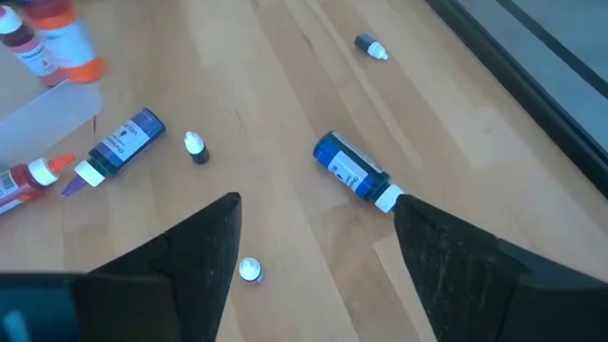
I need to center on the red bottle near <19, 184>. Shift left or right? left
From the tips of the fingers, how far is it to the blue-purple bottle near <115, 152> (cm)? 29.6 cm
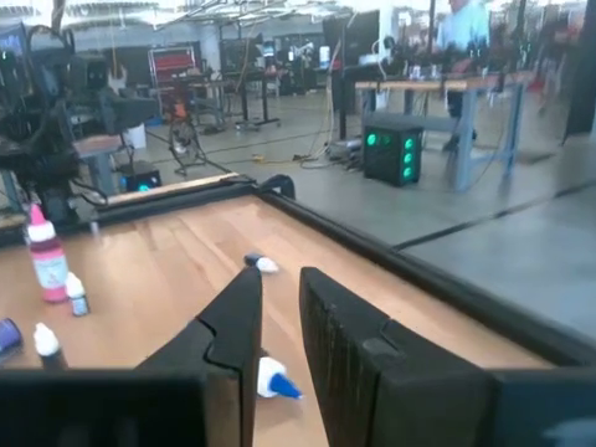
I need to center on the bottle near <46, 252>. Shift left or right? left
